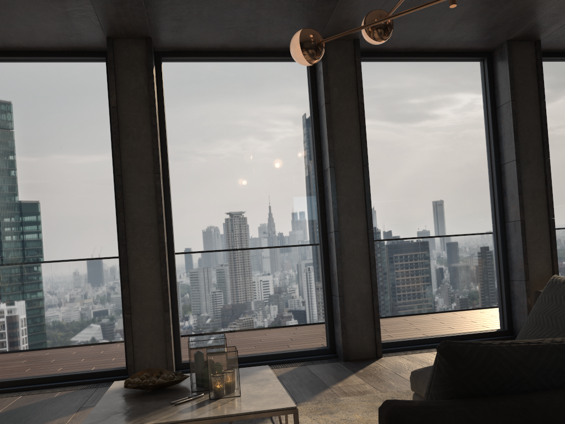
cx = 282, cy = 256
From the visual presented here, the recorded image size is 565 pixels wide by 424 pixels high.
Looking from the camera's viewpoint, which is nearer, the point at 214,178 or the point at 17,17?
the point at 17,17

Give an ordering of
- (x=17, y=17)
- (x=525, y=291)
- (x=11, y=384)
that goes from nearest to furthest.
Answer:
(x=17, y=17), (x=11, y=384), (x=525, y=291)

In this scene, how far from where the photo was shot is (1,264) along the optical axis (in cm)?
432

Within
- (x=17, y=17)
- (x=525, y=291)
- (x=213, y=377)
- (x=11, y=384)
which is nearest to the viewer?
(x=213, y=377)

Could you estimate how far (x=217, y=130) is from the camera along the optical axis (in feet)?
15.3

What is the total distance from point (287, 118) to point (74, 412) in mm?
3174

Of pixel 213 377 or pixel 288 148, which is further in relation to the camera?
pixel 288 148

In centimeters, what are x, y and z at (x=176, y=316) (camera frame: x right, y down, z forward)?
(-98, 55, 451)

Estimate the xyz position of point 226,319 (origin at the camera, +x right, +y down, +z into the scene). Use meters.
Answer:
(-0.53, 0.60, 4.63)

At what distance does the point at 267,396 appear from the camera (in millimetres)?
2313

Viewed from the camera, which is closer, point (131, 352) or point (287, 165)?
point (131, 352)

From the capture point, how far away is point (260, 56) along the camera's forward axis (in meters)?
4.71

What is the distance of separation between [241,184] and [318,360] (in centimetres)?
184

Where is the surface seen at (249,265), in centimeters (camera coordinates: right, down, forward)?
(-32, 8, 468)

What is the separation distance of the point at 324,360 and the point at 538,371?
3.79 m

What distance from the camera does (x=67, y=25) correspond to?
3.98 metres

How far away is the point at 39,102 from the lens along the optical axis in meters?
4.40

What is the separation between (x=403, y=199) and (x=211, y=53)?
2.36 m

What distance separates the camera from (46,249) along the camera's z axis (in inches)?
173

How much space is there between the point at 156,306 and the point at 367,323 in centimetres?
193

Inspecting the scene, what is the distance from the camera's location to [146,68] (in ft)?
14.1

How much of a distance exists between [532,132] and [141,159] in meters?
3.83

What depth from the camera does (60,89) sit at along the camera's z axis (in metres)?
4.44
